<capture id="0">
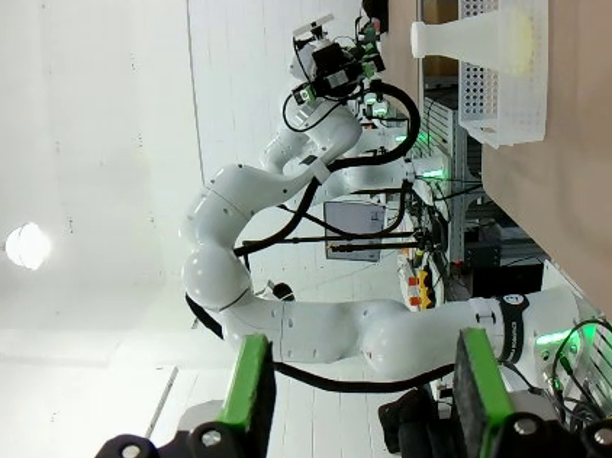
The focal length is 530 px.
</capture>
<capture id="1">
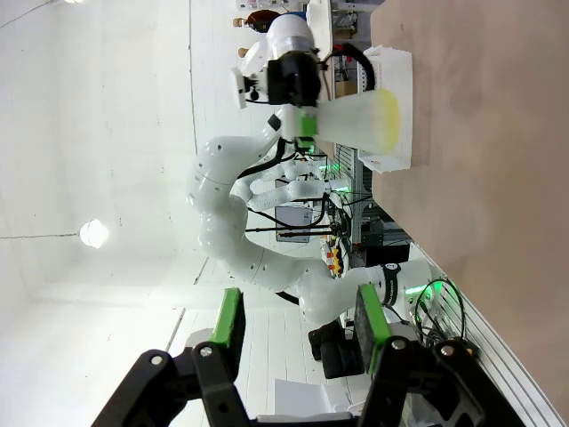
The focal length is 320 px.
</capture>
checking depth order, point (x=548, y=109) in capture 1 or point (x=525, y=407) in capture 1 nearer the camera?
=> point (x=548, y=109) in capture 1
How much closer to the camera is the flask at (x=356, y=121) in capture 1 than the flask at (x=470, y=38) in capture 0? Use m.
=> 0.29
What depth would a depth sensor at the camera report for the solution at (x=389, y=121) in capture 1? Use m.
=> 0.45
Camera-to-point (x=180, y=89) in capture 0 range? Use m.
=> 4.14
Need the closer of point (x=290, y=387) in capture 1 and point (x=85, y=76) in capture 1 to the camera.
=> point (x=290, y=387) in capture 1
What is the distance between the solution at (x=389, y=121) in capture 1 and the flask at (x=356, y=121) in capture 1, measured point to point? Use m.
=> 0.05
